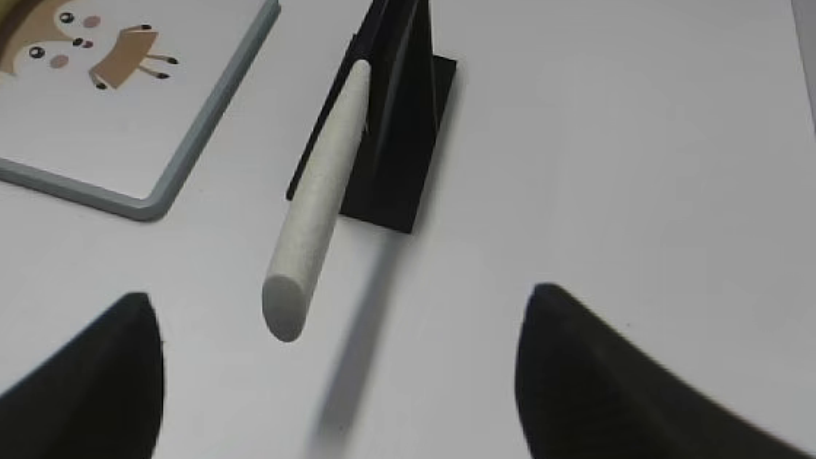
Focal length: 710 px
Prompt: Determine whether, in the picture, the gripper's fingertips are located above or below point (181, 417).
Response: In the picture, the gripper's fingertips are above point (181, 417).

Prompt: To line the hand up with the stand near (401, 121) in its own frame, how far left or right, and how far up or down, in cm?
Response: It's 4.1 cm right and 7.0 cm down in the gripper's frame.

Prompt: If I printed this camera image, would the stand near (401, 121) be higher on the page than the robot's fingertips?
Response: Yep.

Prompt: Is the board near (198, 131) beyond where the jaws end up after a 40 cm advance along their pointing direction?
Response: nope

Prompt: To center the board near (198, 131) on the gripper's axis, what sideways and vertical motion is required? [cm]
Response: In the gripper's frame, pointing the fingers straight at the board near (198, 131) calls for a shift of 8.3 cm left and 7.1 cm down.

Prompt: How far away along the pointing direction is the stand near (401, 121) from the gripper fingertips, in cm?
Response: 32.9 cm from the fingertips.

